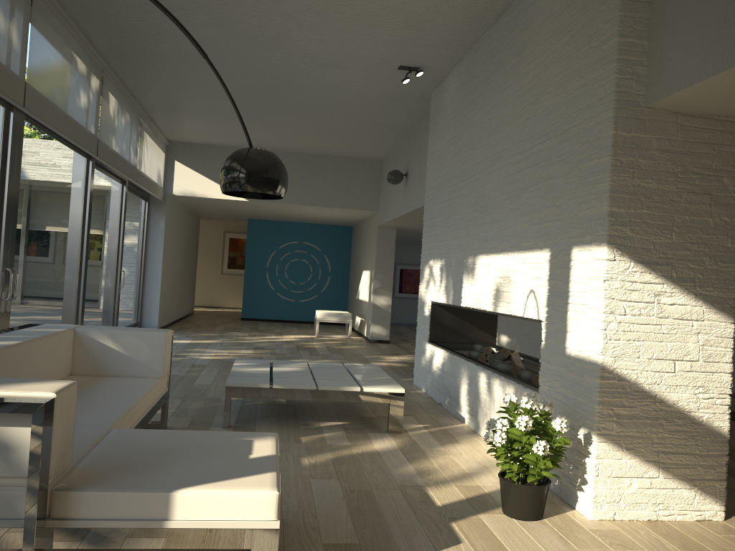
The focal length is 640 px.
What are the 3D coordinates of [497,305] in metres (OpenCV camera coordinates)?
(0.89, 0.26, 4.36)

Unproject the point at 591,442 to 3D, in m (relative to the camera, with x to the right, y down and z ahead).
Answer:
(1.05, 0.82, 2.99)

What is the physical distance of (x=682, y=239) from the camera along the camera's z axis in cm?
304

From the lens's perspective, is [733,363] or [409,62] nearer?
[409,62]

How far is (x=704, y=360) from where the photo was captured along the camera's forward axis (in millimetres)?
3050

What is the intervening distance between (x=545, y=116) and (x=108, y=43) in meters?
4.15

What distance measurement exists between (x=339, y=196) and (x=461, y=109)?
205 inches

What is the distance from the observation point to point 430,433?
4462 millimetres

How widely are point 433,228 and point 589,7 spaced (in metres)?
3.13

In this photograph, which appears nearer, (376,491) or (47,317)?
(376,491)

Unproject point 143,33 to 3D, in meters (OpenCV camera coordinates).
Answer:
(-1.93, -2.02, 5.50)

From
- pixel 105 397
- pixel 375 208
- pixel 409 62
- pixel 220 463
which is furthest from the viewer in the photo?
pixel 375 208

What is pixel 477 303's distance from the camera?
4758mm

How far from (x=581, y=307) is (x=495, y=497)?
3.43ft

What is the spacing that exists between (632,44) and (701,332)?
141 centimetres

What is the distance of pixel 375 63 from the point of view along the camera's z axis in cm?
589

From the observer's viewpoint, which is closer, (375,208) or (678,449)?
(678,449)

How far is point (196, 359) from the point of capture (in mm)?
7344

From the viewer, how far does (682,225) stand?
3050 millimetres

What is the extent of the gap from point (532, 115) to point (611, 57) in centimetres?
93

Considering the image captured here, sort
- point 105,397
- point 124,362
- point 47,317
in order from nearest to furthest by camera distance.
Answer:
1. point 105,397
2. point 124,362
3. point 47,317

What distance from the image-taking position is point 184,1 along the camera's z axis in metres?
4.79

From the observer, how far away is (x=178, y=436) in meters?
2.57
